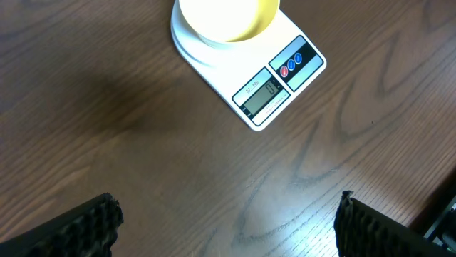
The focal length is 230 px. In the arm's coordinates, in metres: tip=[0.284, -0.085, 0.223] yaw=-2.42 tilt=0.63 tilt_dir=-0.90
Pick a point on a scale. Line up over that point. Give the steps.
Scale: at (258, 72)
Going straight down, the gripper lands at: (222, 181)
Gap right in the image ~ 0.048 m
Gap up in the image ~ 0.150 m
Image right, in the arm's axes = (cos(yaw), sin(yaw)) = (cos(-2.42), sin(-2.42)) = (-0.751, -0.661)
Image up, in the arm's axes = (-sin(yaw), cos(yaw)) = (0.661, -0.751)
Move = gap right * image right + gap up * image up = 0.048 * (-0.751, -0.661) + 0.150 * (0.661, -0.751) = (0.063, -0.144) m
New position = tip + move = (0.284, -0.085) + (0.063, -0.144) = (0.347, -0.229) m
Length of the move = sqrt(0.063**2 + (-0.144)**2) = 0.157 m
Lined up already (within 0.02 m)? 0.157 >= 0.02, so no
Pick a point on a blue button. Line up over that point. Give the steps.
Blue button: at (298, 57)
Going straight down, the gripper lands at: (222, 181)
Gap right in the image ~ 0.105 m
Gap up in the image ~ 0.175 m
Image right, in the arm's axes = (cos(yaw), sin(yaw)) = (cos(-2.42), sin(-2.42)) = (-0.751, -0.661)
Image up, in the arm's axes = (-sin(yaw), cos(yaw)) = (0.661, -0.751)
Move = gap right * image right + gap up * image up = 0.105 * (-0.751, -0.661) + 0.175 * (0.661, -0.751) = (0.037, -0.201) m
New position = tip + move = (0.284, -0.085) + (0.037, -0.201) = (0.321, -0.286) m
Length of the move = sqrt(0.037**2 + (-0.201)**2) = 0.204 m
Lined up already (within 0.02 m)? 0.204 >= 0.02, so no
